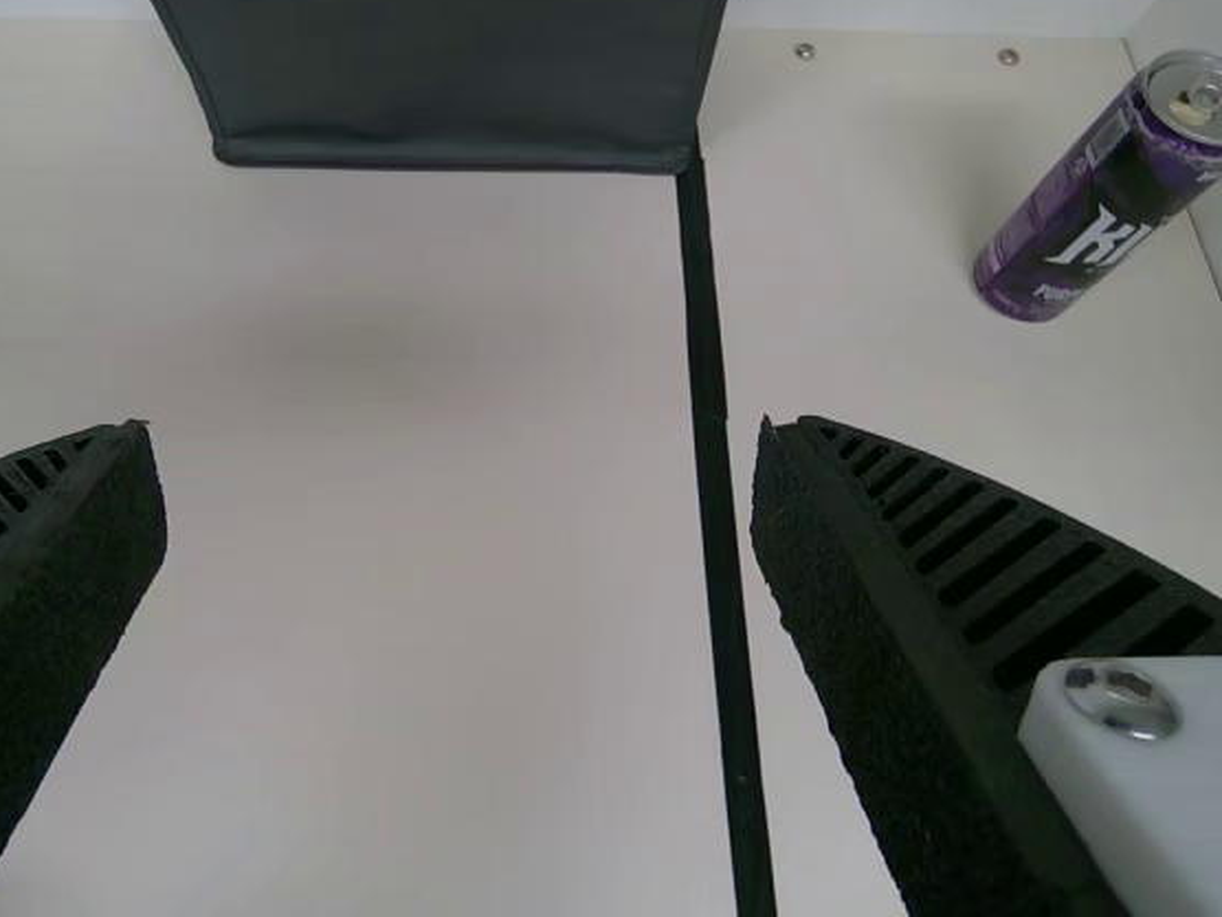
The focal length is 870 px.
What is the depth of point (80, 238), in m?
0.516
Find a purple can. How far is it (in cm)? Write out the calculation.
Position in the image: (1146, 159)
Edge pixels: (1071, 147), (1154, 230)
Span in the image = sqrt((1154 - 1071)^2 + (230 - 147)^2) = 117 px
Actual span ≈ 5.4 cm
Depth = focal length * actual span / span in the image = 870 * 5.4 / 117 = 40.2 cm
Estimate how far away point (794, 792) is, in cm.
39.2
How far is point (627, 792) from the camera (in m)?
0.392
